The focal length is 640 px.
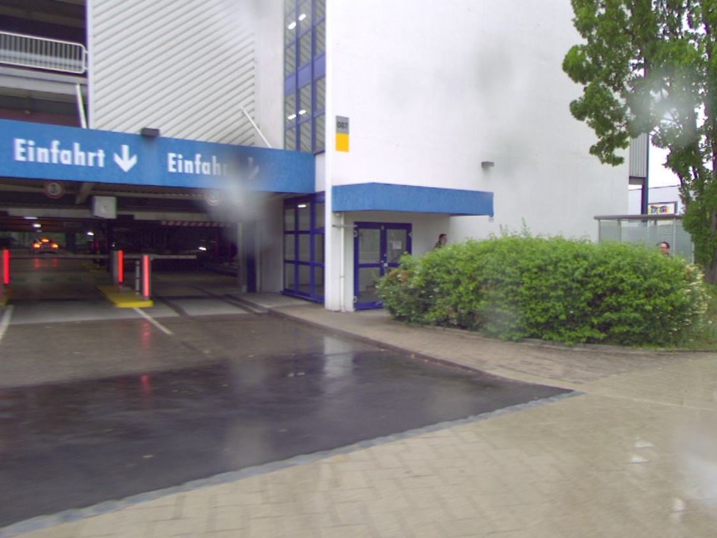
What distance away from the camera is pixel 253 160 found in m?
15.1

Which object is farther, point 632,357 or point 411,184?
point 411,184

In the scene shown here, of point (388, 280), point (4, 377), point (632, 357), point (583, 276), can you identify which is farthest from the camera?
point (388, 280)

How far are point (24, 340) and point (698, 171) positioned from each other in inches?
599

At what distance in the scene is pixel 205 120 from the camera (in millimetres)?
19798

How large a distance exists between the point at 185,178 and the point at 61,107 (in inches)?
360

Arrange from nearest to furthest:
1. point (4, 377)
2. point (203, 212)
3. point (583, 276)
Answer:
point (4, 377)
point (583, 276)
point (203, 212)

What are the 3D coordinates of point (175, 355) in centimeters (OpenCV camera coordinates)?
(-261, 118, 931)

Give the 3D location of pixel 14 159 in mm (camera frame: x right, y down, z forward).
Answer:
(-6296, -1948, 12101)

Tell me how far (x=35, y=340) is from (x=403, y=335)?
5.80 meters

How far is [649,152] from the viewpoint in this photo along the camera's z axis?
94.3 ft

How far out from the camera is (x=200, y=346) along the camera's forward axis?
32.9 feet

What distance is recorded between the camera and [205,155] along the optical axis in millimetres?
14405

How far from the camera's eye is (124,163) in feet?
43.7

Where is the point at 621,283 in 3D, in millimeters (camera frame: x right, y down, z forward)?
(3829, 199, 9058)

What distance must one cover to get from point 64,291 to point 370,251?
971 cm

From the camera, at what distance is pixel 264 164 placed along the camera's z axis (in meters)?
15.3

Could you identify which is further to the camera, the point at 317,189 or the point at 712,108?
the point at 317,189

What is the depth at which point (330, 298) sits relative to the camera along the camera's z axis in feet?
50.3

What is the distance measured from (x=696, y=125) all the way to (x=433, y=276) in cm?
827

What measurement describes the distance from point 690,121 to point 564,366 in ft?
33.8

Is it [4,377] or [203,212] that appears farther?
[203,212]

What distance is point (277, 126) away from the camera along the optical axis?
18.8m
